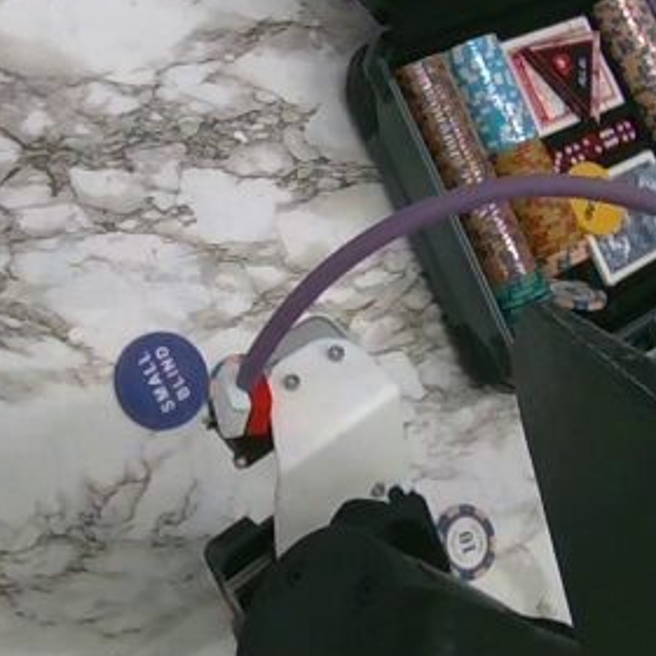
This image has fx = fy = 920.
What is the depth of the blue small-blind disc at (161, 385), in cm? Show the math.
True span ≈ 4.7 cm
Opposite edges: (161, 333), (161, 429)
Apparent span = 429 - 333 = 96 px
Distance = focal length · true span / apparent span = 920 · 4.7 / 96 = 45.0 cm
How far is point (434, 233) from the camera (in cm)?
51.4
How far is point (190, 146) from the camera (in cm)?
49.6
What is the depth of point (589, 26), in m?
0.625
